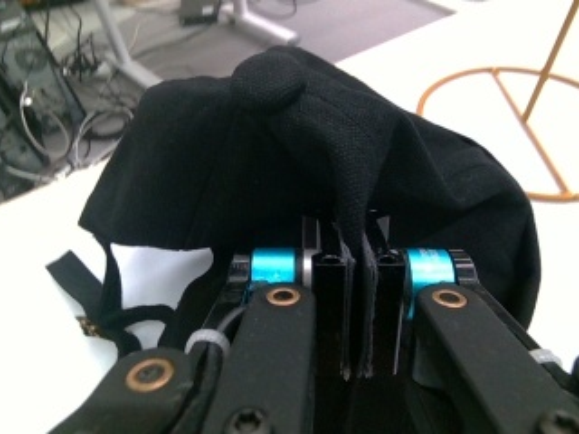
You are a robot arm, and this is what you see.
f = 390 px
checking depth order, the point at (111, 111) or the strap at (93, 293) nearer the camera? The strap at (93, 293) is closer.
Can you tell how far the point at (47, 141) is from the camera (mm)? It's about 1343 mm away.
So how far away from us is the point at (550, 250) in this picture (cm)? About 21.6 cm.
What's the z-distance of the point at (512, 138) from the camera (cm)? 27.8 cm.
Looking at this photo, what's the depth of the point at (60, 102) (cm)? The point at (60, 102) sits about 134.3 cm away.
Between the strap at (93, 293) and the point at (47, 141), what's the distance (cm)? Close to 136.0 cm.
